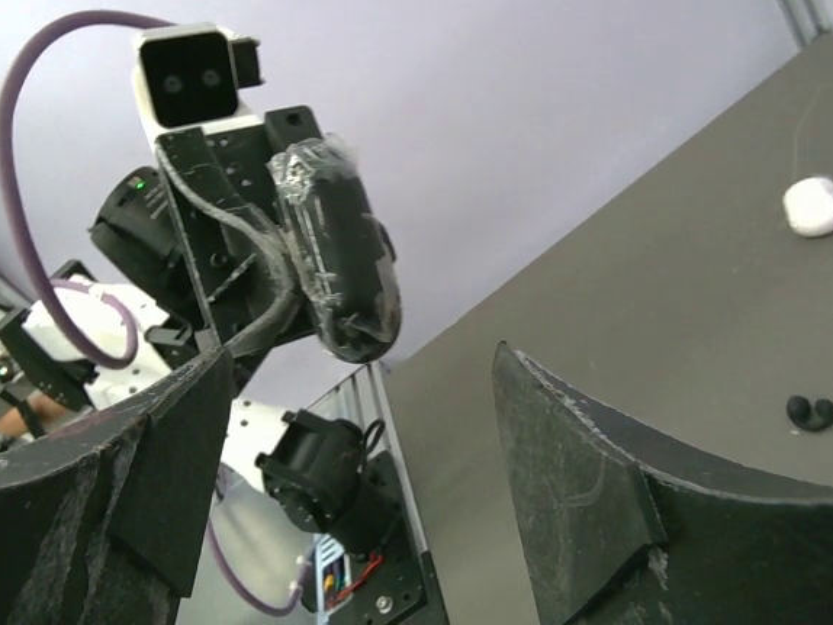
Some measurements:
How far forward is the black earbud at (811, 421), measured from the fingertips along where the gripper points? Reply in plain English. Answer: The approach depth from the fingertips to the black earbud at (811, 421) is about 8.7cm.
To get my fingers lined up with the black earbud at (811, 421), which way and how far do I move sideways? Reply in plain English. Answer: To be in line with the black earbud at (811, 421), the fingertips should slide 29.0cm right.
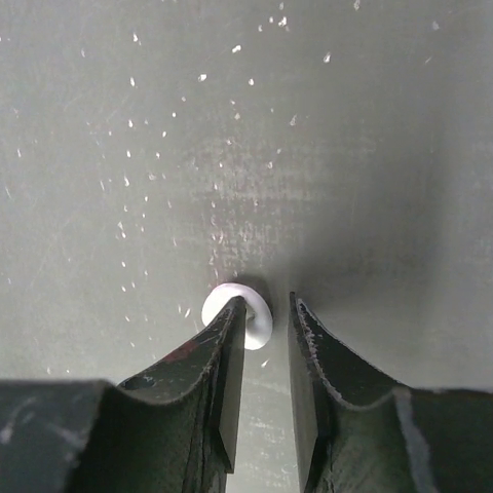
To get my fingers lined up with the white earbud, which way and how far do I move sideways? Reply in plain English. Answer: To be in line with the white earbud, the fingertips should slide 0.3cm left.
